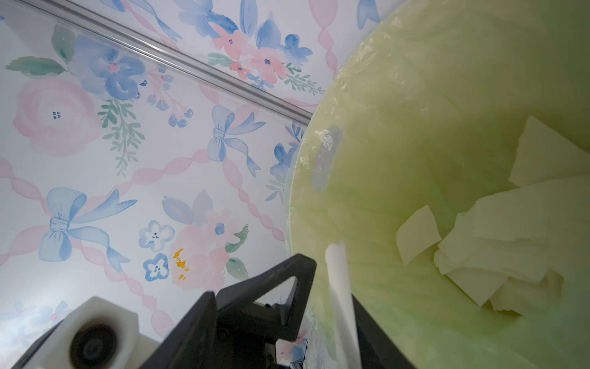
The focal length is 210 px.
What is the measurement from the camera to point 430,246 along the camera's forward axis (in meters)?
0.320

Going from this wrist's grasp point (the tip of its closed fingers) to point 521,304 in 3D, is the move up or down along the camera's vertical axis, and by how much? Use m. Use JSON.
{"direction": "down", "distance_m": 0.087}

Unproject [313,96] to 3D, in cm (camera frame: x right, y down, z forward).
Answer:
(8.3, -22.0, 55.3)

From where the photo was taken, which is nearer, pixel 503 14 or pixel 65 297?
pixel 503 14

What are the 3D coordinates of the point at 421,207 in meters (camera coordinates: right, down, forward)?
(0.209, 0.032, 0.309)

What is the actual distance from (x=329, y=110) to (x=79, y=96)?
0.544 m

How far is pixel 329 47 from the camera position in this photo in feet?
1.245

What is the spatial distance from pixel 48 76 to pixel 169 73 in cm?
22.8

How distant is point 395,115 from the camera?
0.841 feet

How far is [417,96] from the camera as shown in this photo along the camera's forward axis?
0.234 m

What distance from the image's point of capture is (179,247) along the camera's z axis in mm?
529

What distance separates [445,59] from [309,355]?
2.390 ft

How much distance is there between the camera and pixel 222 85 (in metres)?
0.547

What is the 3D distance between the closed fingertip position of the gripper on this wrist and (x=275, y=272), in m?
0.035

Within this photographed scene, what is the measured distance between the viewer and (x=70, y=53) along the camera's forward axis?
17.49 inches

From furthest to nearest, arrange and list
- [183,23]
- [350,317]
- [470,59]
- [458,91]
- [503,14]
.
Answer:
[183,23] > [458,91] > [470,59] > [503,14] > [350,317]

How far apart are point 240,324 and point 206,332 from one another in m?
0.073

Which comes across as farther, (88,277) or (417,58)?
(88,277)

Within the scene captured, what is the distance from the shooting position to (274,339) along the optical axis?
6.31 inches

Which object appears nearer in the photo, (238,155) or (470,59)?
(470,59)

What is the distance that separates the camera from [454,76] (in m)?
0.205

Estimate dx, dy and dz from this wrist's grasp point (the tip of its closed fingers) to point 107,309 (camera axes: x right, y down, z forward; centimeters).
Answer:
(-9.0, 0.9, 1.0)

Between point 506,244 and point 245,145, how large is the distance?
545 millimetres

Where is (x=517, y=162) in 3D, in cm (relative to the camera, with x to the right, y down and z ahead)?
(28.4, -2.5, 24.8)

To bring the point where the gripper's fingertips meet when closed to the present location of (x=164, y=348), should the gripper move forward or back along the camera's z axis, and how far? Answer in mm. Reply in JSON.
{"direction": "back", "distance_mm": 32}

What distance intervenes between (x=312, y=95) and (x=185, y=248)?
0.498 metres

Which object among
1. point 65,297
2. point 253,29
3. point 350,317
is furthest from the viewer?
point 65,297
